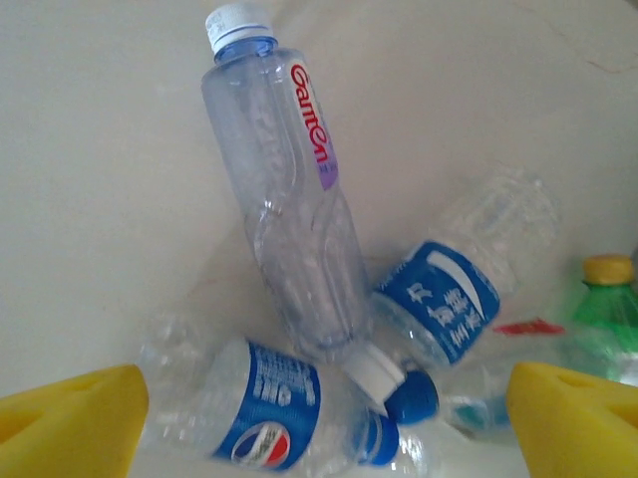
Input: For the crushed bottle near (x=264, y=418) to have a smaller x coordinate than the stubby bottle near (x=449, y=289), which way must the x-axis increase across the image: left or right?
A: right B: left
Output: A
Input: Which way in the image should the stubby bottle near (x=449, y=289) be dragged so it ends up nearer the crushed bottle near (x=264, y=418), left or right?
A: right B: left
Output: B
